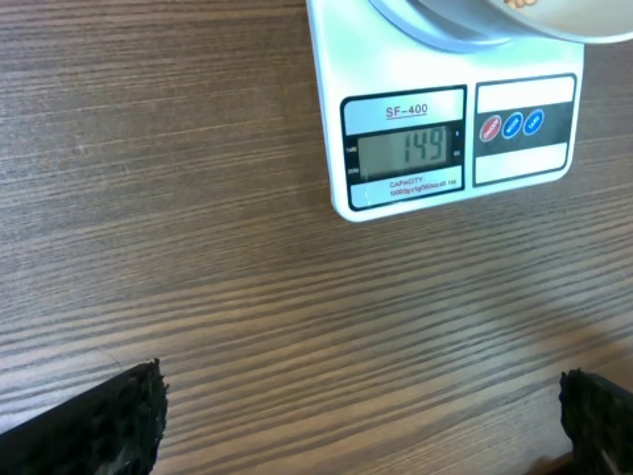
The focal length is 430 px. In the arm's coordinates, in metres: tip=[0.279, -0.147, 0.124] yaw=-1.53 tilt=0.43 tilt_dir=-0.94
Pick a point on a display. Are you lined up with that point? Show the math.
Display: at (406, 151)
Going straight down, the gripper lands at: (279, 247)
Gap right in the image ≈ 0.062 m
Gap up in the image ≈ 0.050 m
Image right, in the arm's axes = (cos(yaw), sin(yaw)) = (cos(-1.53), sin(-1.53)) = (0.041, -0.999)
Image up, in the arm's axes = (-sin(yaw), cos(yaw)) = (0.999, 0.041)
Move = gap right × image right + gap up × image up = 0.062 × (0.041, -0.999) + 0.050 × (0.999, 0.041) = (0.052, -0.060) m
Target = tip + move = (0.279, -0.147) + (0.052, -0.060) = (0.331, -0.207) m
Distance to move = √(0.052² + (-0.060)²) = 0.079 m
Lined up (within 0.02 m)? 0.079 ≥ 0.02, so no
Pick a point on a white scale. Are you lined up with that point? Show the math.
White scale: at (450, 100)
Going straight down, the gripper lands at: (279, 247)
Gap right in the image ≈ 0.084 m
Gap up in the image ≈ 0.074 m
Image right, in the arm's axes = (cos(yaw), sin(yaw)) = (cos(-1.53), sin(-1.53)) = (0.041, -0.999)
Image up, in the arm's axes = (-sin(yaw), cos(yaw)) = (0.999, 0.041)
Move = gap right × image right + gap up × image up = 0.084 × (0.041, -0.999) + 0.074 × (0.999, 0.041) = (0.077, -0.081) m
Target = tip + move = (0.279, -0.147) + (0.077, -0.081) = (0.356, -0.228) m
Distance to move = √(0.077² + (-0.081)²) = 0.112 m
Lined up (within 0.02 m)? 0.112 ≥ 0.02, so no
